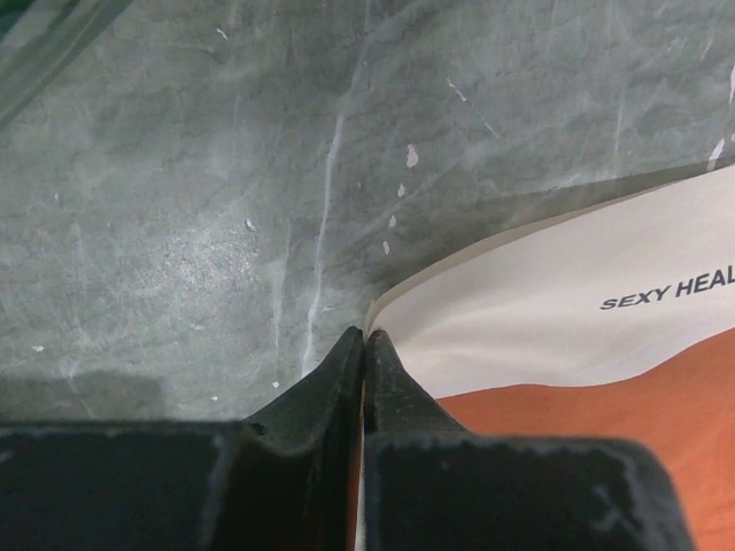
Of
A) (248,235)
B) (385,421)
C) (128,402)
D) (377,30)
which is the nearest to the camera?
(385,421)

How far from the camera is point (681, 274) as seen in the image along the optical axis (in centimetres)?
17.1

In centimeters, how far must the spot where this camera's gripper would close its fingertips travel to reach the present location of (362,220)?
3.6

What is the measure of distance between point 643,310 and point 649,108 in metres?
0.07

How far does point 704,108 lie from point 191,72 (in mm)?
152

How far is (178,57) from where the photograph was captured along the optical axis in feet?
0.43

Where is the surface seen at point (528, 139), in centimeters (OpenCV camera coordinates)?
(4.9, -4.1, 14.9)

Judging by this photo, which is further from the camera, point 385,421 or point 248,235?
point 248,235

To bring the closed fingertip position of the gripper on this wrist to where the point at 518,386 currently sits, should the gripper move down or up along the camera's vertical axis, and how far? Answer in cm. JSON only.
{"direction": "down", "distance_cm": 2.5}

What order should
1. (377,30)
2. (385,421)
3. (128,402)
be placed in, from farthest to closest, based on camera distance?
(128,402), (377,30), (385,421)

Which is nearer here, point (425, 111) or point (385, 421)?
point (385, 421)

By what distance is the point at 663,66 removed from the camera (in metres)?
0.14

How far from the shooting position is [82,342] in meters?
0.17

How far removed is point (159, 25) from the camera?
0.415 ft

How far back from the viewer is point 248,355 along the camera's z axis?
177 millimetres

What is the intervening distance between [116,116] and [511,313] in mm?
135

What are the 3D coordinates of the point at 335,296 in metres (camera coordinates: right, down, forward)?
(-0.011, 0.007, 0.169)

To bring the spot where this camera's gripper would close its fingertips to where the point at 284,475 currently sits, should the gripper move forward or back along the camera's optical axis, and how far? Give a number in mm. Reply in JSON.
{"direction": "back", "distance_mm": 105}

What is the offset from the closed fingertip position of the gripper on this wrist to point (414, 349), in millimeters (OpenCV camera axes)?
(16, 8, 26)

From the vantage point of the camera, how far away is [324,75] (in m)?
0.14

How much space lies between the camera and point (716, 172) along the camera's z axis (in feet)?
0.52

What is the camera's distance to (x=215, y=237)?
0.15 m

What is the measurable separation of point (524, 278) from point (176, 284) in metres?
0.12

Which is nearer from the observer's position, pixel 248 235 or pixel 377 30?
pixel 377 30

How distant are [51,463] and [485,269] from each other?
0.15 meters

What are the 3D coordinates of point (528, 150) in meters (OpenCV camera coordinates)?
(0.050, -0.038, 0.151)

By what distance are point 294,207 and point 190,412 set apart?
0.300ft
